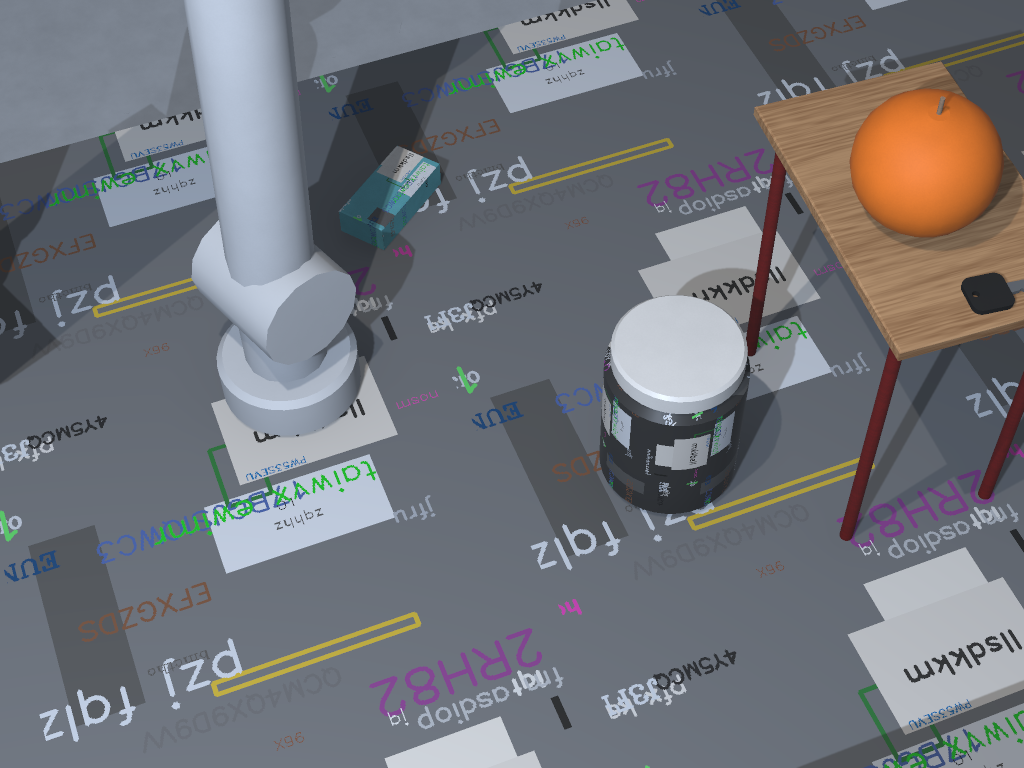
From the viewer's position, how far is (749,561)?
3.337 feet

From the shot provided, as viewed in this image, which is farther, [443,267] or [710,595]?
[443,267]

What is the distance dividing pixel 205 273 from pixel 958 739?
0.506 m

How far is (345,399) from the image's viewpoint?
107.4 centimetres

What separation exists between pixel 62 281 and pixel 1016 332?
0.636 metres

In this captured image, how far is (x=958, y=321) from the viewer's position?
861mm

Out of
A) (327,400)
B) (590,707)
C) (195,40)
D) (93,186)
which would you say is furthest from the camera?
(93,186)

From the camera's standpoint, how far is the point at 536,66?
127.6cm

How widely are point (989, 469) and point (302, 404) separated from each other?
41.7 cm

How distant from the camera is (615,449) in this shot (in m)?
1.008

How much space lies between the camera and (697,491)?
1016 mm

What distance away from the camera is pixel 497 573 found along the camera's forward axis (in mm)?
1014

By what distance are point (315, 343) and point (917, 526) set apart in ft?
1.243

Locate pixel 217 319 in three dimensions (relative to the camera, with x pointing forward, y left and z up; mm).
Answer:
(1133, 195, 43)

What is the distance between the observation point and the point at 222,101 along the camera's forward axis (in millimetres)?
877

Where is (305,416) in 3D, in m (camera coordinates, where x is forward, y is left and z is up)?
(1.059, 0.128, -0.020)

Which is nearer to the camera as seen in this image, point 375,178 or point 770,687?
point 770,687
